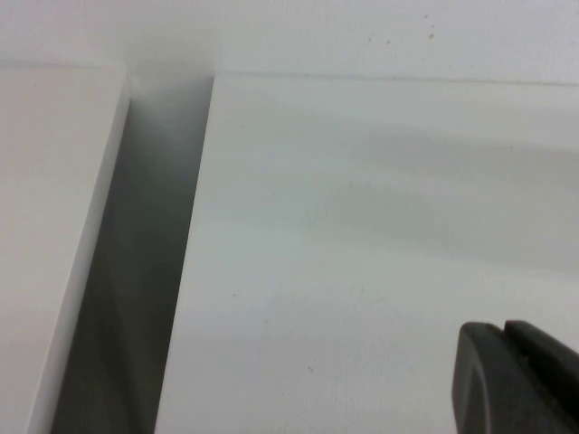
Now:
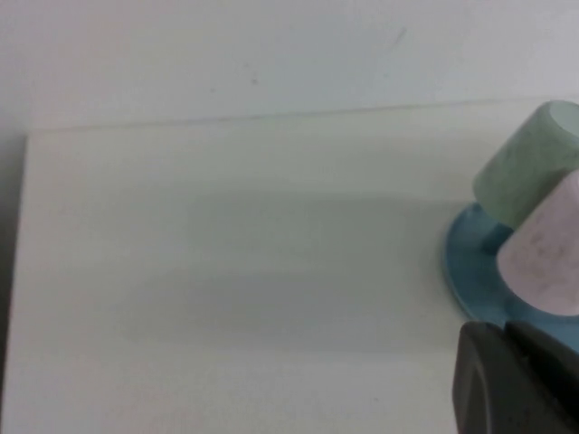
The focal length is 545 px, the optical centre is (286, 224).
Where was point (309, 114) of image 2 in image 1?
[491, 78]
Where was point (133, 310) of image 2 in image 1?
[302, 201]
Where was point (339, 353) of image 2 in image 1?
[529, 267]
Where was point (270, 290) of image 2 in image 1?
[446, 206]
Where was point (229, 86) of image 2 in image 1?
[412, 35]
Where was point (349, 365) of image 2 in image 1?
[542, 280]
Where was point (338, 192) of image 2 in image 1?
[524, 139]
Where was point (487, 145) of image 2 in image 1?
out of view
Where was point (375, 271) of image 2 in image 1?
[571, 206]
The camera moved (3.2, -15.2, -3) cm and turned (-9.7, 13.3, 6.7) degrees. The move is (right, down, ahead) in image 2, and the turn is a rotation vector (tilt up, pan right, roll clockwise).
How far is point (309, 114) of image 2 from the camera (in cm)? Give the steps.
Same point in image 1: (491, 78)
Lens distortion: small
With the camera's turn undone = (491, 78) rotated by (9.7, -13.3, -6.7) degrees = (341, -32)
Disparity in y = -32 - 114 = -146 px
Pixels from centre = -32 - 224 = -256 px
Depth = (focal length · move down - pixels from centre · move ahead) / disparity = (545 · (-15.2) - (-256) · (-3)) / (-146) = (-8284 - 768) / (-146) = -9052 / (-146) = 62.0 cm
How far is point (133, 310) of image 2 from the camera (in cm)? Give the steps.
Same point in image 1: (302, 201)
Lens distortion: small
With the camera's turn undone = (302, 201) rotated by (9.7, -13.3, -6.7) degrees = (164, 111)
Disparity in y = 111 - 310 = -199 px
Pixels from centre = 111 - 224 = -113 px
Depth = (focal length · move down - pixels from centre · move ahead) / disparity = (545 · (-15.2) - (-113) · (-3)) / (-199) = (-8284 - 339) / (-199) = -8623 / (-199) = 43.3 cm
